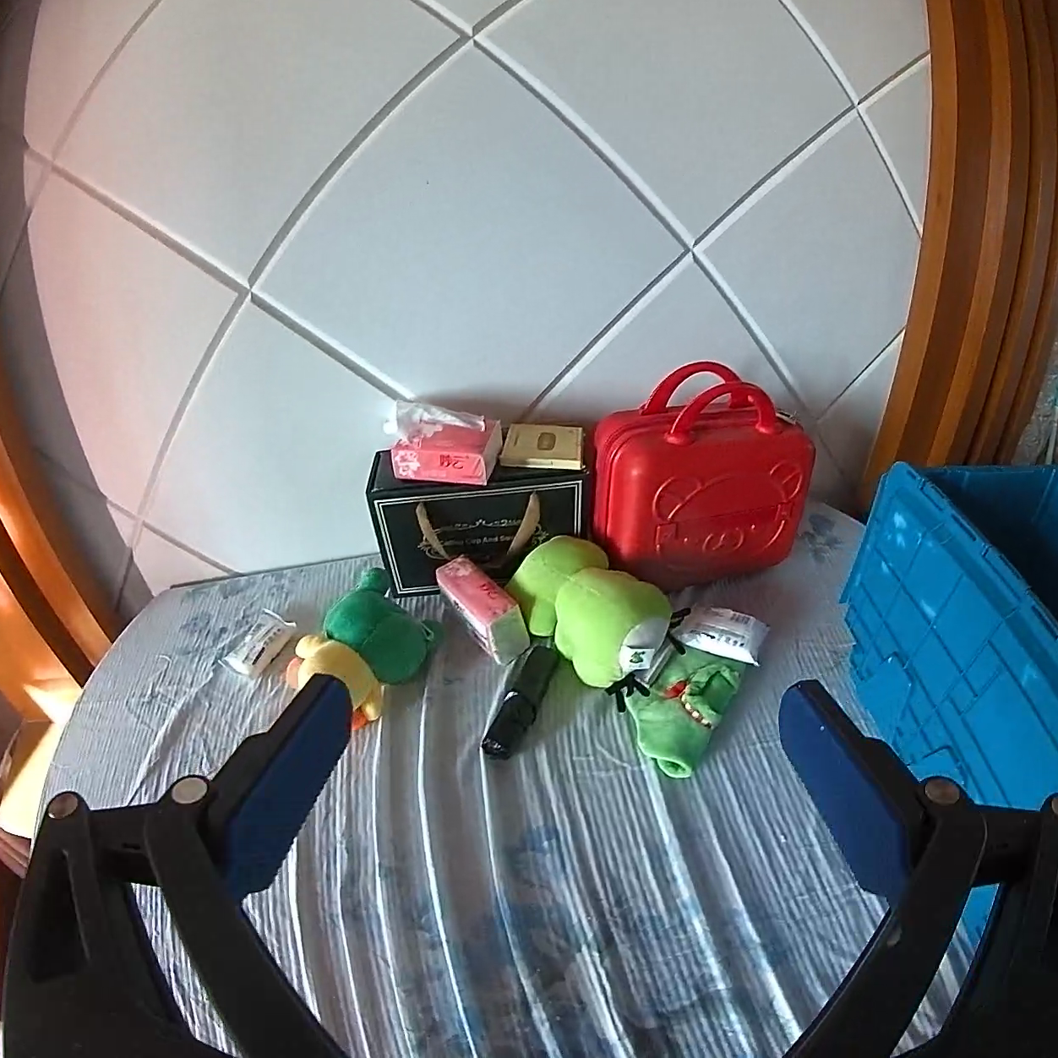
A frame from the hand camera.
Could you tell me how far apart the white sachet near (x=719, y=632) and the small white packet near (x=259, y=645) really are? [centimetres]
approx 60.3 centimetres

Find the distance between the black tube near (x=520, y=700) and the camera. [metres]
That's 0.551 metres.

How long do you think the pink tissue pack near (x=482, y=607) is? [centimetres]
Approximately 14.5 centimetres.

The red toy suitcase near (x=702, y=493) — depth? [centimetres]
That's 61.5 centimetres.

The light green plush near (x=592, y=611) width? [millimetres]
113 millimetres, roughly.

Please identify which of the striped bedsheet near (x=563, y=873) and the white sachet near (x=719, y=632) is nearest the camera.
It's the striped bedsheet.

